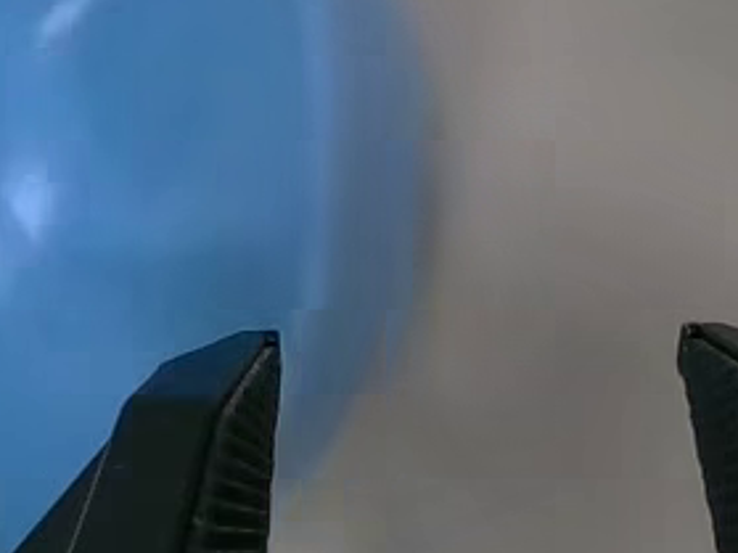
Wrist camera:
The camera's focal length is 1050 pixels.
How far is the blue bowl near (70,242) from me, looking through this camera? 21.8cm
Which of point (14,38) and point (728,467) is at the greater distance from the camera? point (14,38)
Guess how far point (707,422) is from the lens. 9.8cm
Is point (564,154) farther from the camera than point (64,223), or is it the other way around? point (64,223)
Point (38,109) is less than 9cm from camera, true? no
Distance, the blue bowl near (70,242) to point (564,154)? 11.2cm
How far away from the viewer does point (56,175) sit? 22.0cm
